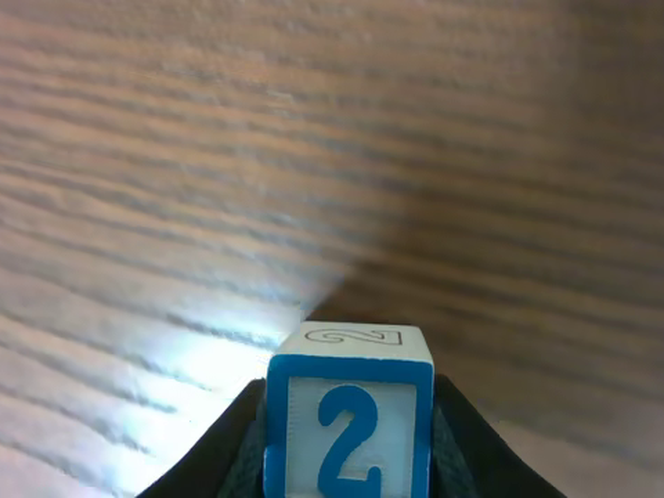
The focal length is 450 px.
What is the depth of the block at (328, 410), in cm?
7.7
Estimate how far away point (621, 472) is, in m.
0.104
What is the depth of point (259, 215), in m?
0.111
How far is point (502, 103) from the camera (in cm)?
10.3
